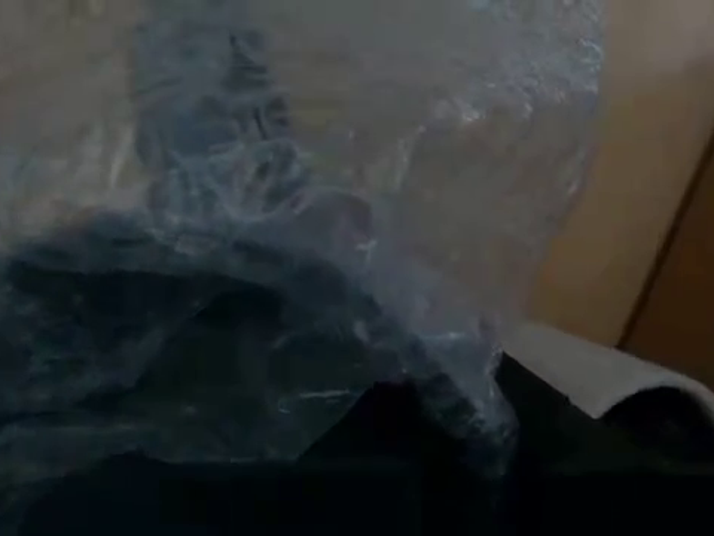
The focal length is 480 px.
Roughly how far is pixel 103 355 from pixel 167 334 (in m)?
0.016

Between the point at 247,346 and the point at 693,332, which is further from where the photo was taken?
the point at 693,332

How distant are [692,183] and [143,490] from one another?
10.27 inches

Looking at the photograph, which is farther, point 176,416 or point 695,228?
point 695,228

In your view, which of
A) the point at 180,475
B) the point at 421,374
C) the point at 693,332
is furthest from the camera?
the point at 693,332

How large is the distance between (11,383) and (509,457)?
0.403 ft

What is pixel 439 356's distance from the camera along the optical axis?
88 millimetres

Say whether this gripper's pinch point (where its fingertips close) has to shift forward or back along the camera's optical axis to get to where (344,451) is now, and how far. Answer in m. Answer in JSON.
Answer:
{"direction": "back", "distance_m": 0.050}

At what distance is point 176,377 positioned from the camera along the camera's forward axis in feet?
0.430

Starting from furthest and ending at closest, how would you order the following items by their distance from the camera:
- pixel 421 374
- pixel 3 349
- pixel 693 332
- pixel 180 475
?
pixel 693 332
pixel 3 349
pixel 421 374
pixel 180 475

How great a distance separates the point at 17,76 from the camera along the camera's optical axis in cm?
14.9

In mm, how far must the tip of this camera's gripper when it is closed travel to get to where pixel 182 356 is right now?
70

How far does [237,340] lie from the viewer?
130mm

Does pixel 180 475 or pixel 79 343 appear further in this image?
pixel 79 343

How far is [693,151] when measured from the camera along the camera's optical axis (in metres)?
0.217

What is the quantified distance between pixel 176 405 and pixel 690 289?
0.649ft

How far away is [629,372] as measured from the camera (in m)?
0.136

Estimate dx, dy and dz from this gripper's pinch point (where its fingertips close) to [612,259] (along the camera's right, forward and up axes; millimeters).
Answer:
(97, 104, 23)

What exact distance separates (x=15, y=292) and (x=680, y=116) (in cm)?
26.3

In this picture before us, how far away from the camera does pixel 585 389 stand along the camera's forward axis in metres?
0.133

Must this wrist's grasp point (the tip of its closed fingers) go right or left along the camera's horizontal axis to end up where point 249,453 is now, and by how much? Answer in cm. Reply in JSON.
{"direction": "left", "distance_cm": 4.8}

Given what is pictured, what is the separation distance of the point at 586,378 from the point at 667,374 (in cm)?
2.5

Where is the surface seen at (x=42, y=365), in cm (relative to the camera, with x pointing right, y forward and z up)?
(-7.9, 12.8, -2.5)

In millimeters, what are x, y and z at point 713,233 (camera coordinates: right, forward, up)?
(150, 190, 15)

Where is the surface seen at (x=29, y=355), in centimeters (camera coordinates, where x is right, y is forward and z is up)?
(-8.2, 12.7, -2.2)

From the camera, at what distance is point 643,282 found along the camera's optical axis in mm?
217

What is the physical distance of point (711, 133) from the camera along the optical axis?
219 millimetres
